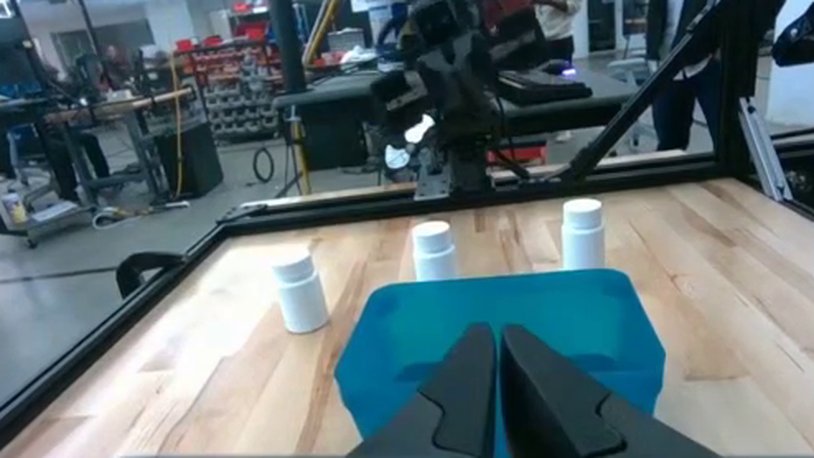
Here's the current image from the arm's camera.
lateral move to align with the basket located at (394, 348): left 5.0 cm
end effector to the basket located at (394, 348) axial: 24.7 cm
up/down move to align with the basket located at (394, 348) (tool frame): down 14.3 cm
